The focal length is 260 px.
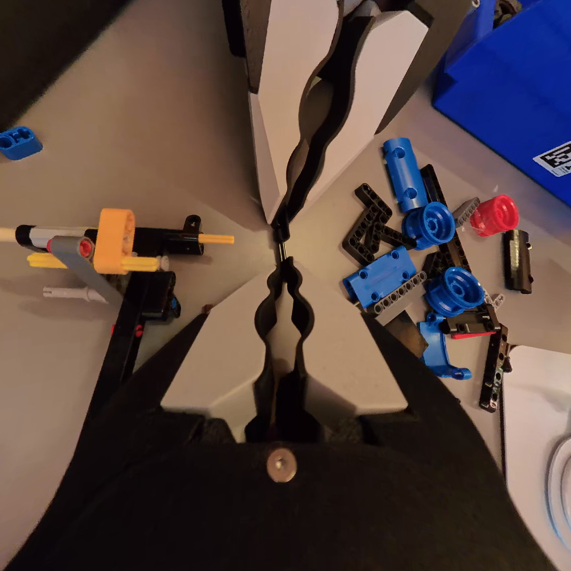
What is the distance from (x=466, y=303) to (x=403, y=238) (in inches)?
2.35

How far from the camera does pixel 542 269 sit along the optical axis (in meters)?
0.26

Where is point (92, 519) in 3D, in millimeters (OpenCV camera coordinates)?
(-32, 39, 42)

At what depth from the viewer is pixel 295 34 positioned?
94mm

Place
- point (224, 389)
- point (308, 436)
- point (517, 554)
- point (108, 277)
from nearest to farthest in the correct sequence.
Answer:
point (517, 554)
point (224, 389)
point (108, 277)
point (308, 436)

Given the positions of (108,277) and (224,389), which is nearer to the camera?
(224,389)

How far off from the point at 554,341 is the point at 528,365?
0.06 metres

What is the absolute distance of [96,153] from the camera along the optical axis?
0.428 ft

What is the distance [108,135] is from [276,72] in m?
0.10

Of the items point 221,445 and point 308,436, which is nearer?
point 221,445

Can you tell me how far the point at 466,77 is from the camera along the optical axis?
7.90 inches

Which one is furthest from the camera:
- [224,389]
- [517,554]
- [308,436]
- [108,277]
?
[308,436]

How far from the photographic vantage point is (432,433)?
58 millimetres

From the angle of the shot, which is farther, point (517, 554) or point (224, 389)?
point (224, 389)

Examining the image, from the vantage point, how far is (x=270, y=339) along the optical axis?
0.487 ft

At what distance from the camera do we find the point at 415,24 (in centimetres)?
10.1

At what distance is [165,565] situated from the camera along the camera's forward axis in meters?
0.04

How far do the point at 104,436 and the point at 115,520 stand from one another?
0.065 feet

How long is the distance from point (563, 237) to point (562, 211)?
3.1 cm

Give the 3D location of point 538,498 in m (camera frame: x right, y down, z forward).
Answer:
(0.197, 0.167, 0.200)

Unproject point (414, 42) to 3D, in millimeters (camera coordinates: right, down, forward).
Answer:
(52, -98, 106)

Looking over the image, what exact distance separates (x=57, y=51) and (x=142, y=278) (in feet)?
0.40

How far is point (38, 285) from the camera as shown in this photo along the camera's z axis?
4.49 inches
